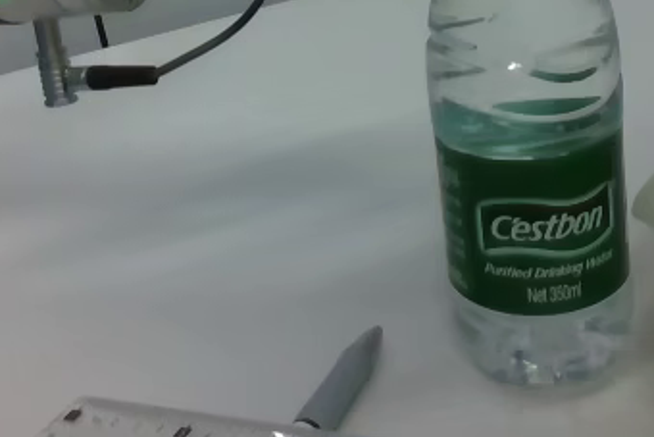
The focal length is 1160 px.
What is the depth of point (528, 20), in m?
0.34
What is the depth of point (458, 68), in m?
0.35
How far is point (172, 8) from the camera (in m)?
0.79
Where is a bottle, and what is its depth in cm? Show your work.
Location: (526, 60)
Endpoints: (439, 153), (620, 143)
Apparent size = sqrt((620 - 439)^2 + (153 - 143)^2) = 181 px
True size: about 5.5 cm
Depth = focal length * true size / apparent size = 1160 * 5.5 / 181 = 35.2 cm
